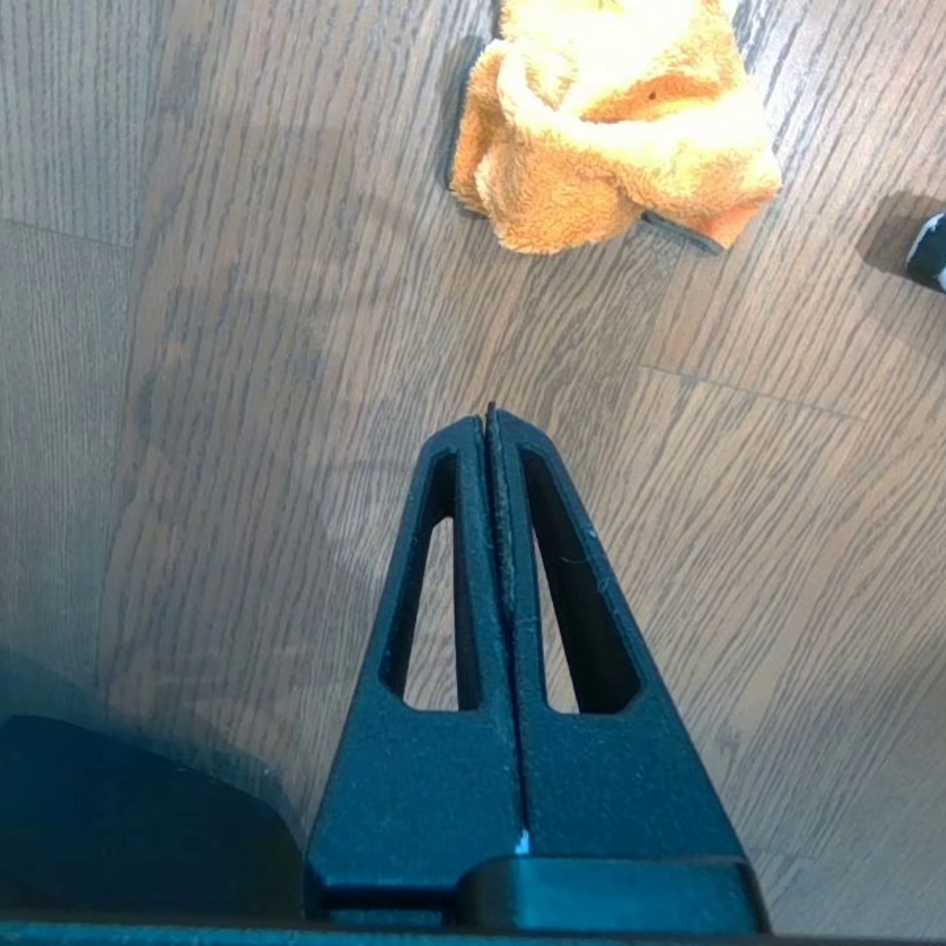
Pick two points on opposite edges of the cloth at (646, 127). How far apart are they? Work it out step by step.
Real span ~ 12.7 cm
Edge pixels: (459, 127), (770, 127)
Span in the image = 770 - 459 = 311 px
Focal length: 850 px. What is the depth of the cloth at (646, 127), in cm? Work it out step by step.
Distance = focal length * real span / span in the image = 850 * 12.7 / 311 = 34.7 cm
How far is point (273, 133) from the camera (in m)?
0.386
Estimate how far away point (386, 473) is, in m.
0.458
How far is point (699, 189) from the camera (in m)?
0.328
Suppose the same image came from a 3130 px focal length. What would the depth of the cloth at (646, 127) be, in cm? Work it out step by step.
Distance = focal length * real span / span in the image = 3130 * 12.7 / 311 = 127.8 cm
